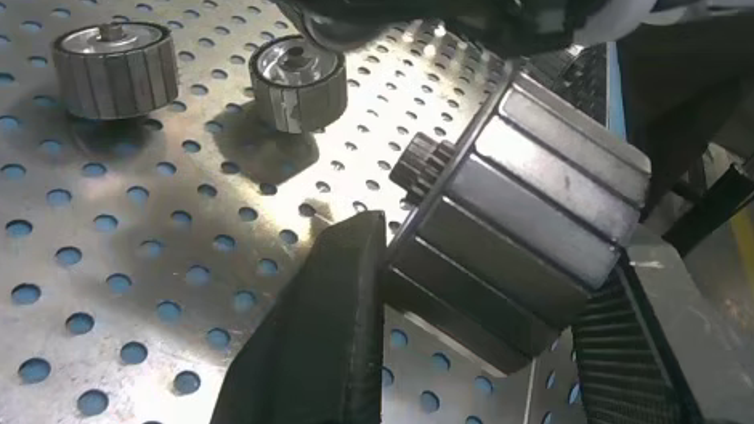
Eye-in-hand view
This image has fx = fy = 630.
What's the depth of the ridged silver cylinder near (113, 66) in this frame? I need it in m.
0.180
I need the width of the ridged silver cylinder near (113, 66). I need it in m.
0.033
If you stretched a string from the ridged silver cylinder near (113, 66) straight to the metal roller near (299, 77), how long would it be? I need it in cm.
6.2
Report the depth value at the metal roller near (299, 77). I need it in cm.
22.0
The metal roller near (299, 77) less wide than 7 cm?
yes
